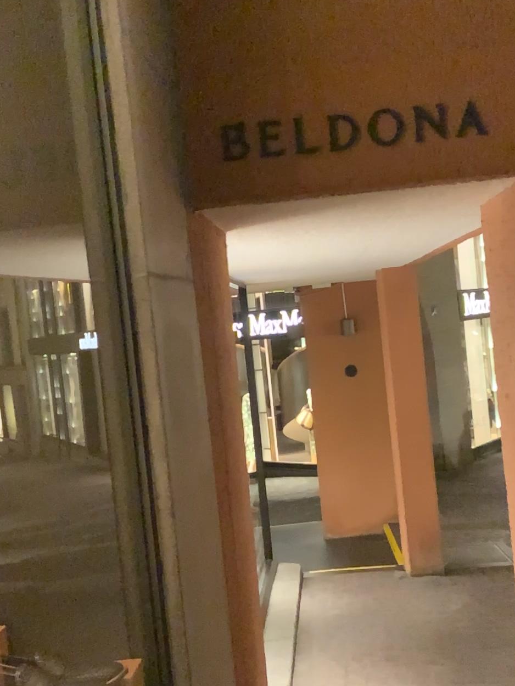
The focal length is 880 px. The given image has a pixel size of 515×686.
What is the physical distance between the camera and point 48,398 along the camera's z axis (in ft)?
6.07

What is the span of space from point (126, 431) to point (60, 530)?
0.25 meters

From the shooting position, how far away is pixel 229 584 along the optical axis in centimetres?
264

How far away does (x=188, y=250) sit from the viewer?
2.40 meters

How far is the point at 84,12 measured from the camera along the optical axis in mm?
1812

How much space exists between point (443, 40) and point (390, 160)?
1.12 ft

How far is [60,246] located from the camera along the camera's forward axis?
1843 millimetres

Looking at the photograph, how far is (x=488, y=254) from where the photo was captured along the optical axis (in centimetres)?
284

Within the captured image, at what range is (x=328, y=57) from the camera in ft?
7.58

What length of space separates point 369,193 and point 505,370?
0.80 metres

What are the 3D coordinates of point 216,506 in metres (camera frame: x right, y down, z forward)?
(-0.11, 0.43, 2.34)

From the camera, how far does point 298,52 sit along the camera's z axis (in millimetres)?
2313

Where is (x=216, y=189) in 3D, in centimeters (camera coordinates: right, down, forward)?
(-11, -41, 235)

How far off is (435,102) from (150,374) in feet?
3.53

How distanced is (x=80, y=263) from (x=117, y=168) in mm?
211

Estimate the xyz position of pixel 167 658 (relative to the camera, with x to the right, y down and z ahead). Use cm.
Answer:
(-19, 67, 188)

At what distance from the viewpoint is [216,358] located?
8.03 ft
